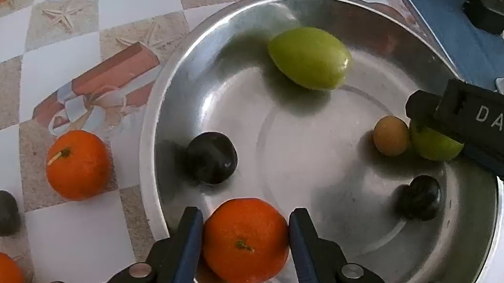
Question: Which of the dark fruit located at <209, 156> or the tangerine located at <246, 234> would a wiper moving downward from the image's top border reach sooner?
Answer: the dark fruit

Question: A graduated filter darkens the photo progressively toward its bottom edge. Which of the dark fruit located at <209, 156> or the tangerine located at <246, 234> gets darkened more?
Answer: the tangerine

